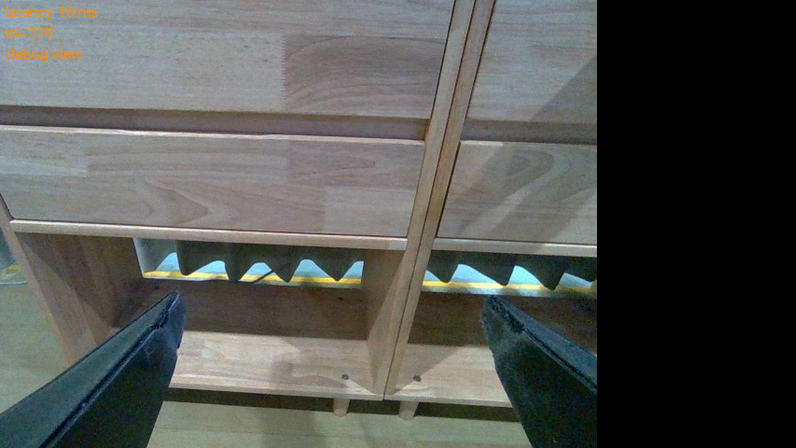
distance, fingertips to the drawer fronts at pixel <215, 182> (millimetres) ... 381
